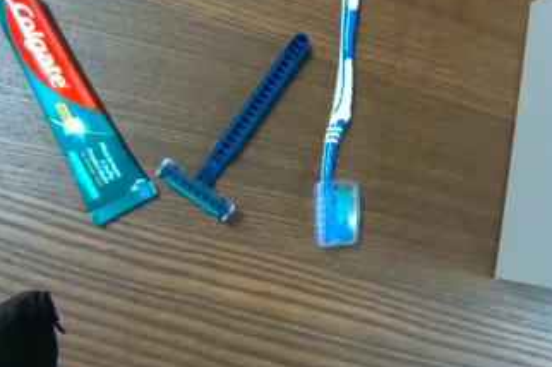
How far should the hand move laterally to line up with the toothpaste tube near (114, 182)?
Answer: Left: 10.8 cm.
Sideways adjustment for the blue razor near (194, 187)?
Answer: Left: 6.9 cm.
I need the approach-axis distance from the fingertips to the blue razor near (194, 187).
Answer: ~17.8 cm.
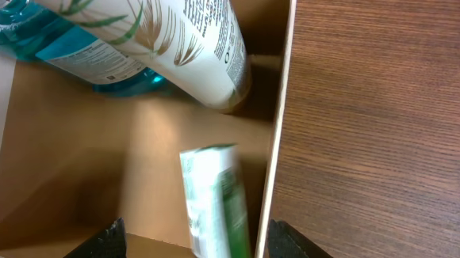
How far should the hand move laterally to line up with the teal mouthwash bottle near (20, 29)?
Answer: Left: 9.0 cm.
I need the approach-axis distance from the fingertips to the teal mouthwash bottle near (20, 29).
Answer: ~6.3 cm.
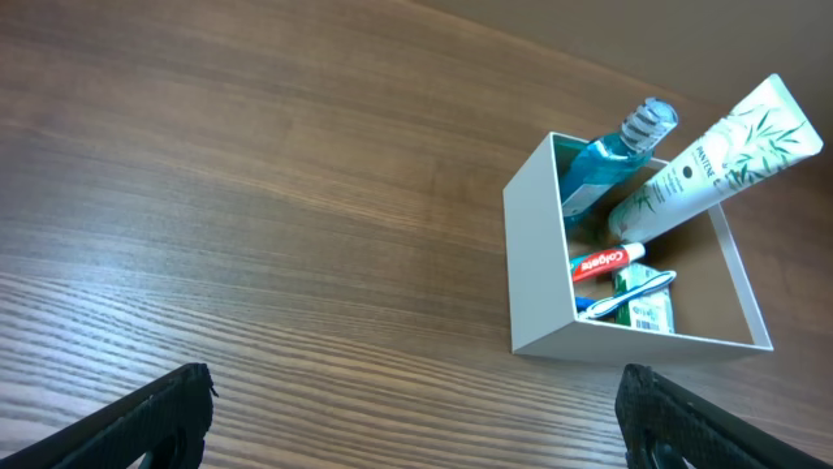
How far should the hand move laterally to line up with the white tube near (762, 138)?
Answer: Right: 27.0 cm.
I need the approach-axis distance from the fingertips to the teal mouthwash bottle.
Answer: ~27.5 cm.
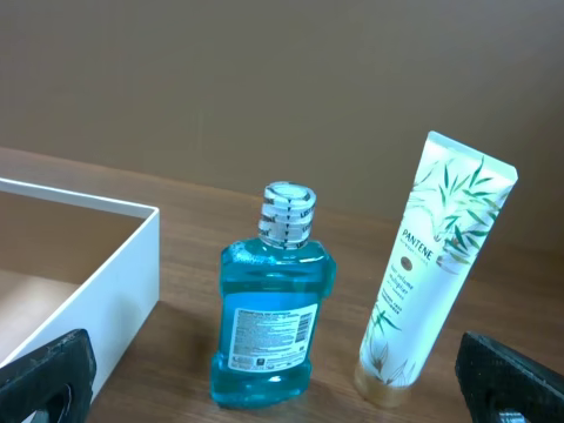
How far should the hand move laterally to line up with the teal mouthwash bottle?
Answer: Left: 0.5 cm.
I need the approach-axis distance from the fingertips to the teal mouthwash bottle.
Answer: ~12.5 cm.
